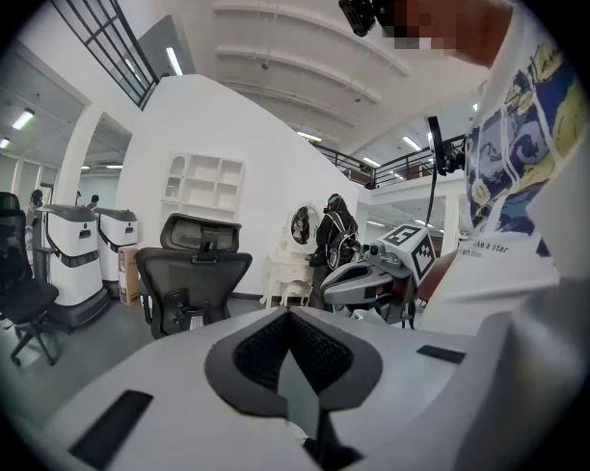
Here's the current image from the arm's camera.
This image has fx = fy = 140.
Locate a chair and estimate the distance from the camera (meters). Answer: column 189, row 277, 0.57 m
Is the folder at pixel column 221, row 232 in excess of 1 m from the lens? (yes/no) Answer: Folder not visible.
